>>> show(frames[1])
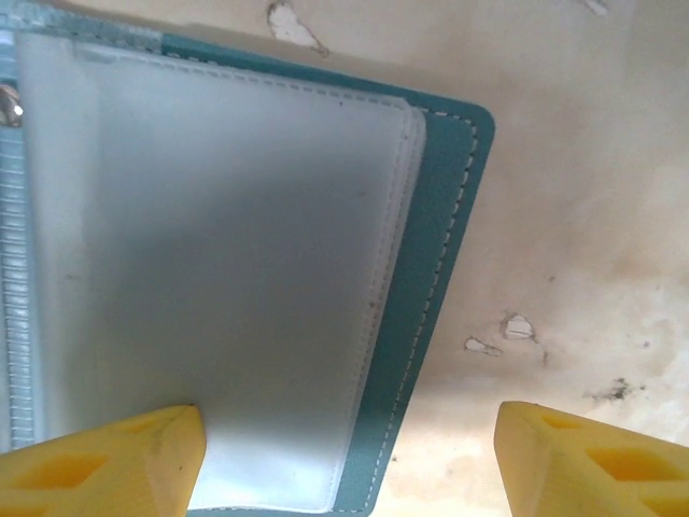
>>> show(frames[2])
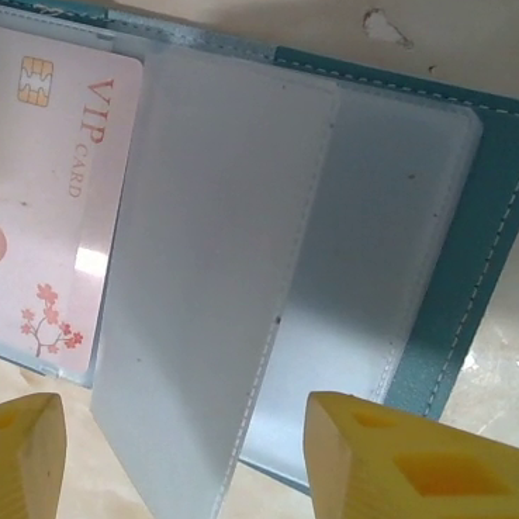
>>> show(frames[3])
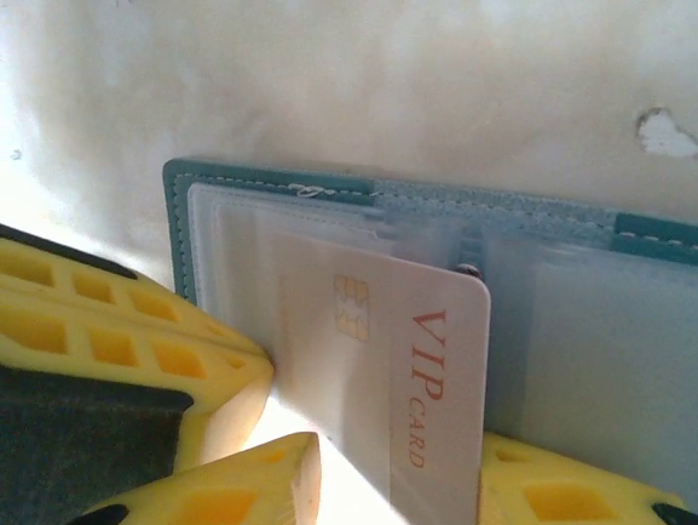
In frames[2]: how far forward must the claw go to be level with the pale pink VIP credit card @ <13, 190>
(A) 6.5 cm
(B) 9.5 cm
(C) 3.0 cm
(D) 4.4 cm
A
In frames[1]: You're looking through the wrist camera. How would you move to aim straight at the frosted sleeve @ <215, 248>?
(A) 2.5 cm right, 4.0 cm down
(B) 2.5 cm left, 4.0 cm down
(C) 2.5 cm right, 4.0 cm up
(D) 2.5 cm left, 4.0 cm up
D
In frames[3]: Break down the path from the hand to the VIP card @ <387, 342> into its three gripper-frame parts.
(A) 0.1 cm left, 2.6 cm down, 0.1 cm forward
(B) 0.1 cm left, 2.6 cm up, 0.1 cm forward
B
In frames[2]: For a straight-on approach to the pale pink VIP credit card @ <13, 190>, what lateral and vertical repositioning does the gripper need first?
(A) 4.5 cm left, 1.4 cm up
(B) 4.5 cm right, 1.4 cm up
A
